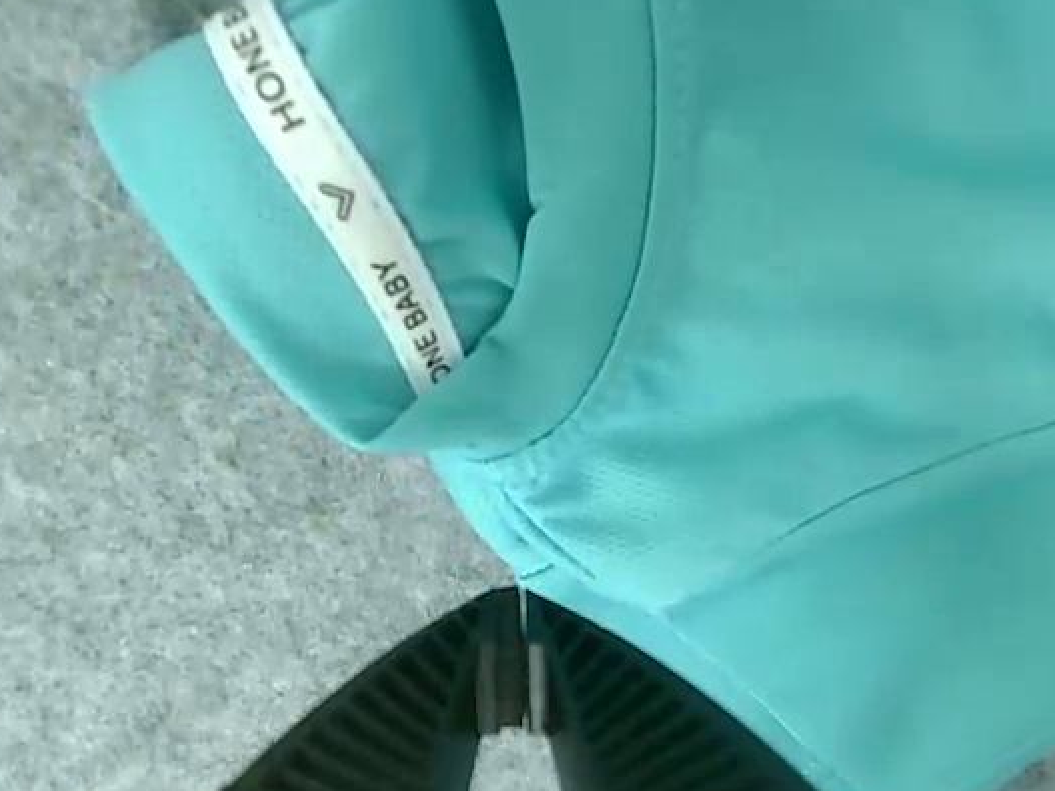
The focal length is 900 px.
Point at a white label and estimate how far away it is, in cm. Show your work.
Position in the image: (268, 78)
Opposite edges: (307, 210), (371, 172)
Size in pixels = √((371 - 307)² + (210 - 172)²) = 74 px
Real size ≈ 1.1 cm
Distance = focal length · real size / size in pixels = 900 · 1.1 / 74 = 13.4 cm
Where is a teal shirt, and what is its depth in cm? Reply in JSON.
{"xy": [824, 272], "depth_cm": 13.9}
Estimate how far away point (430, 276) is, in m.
0.135
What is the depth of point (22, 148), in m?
0.144
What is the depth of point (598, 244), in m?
0.134
